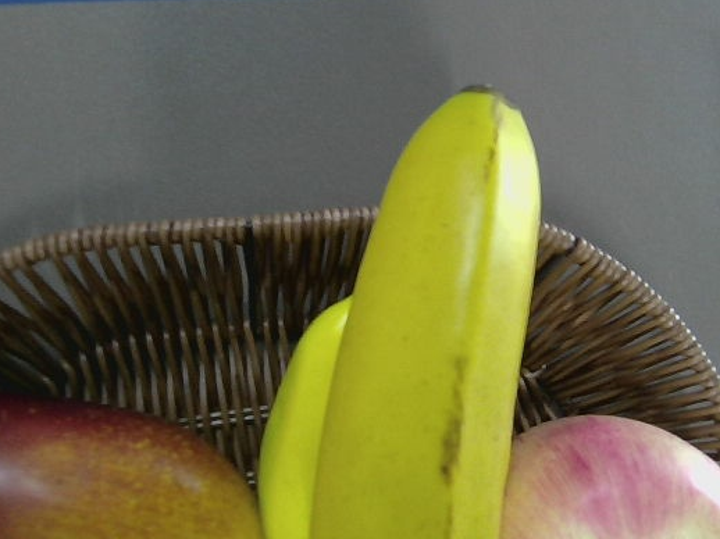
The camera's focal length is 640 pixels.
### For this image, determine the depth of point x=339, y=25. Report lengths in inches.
9.7

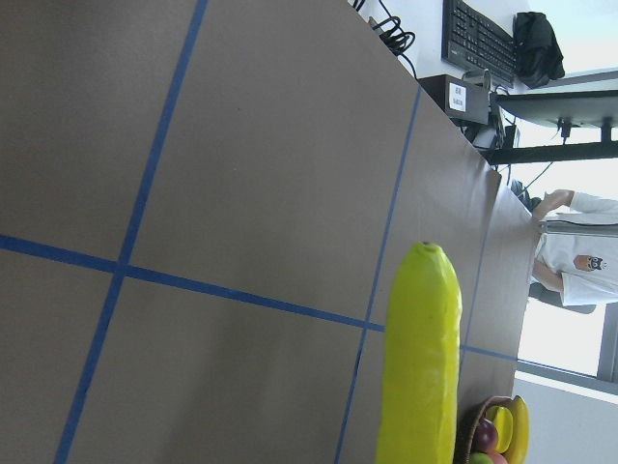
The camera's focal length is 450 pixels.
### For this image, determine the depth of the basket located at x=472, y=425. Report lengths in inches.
36.9

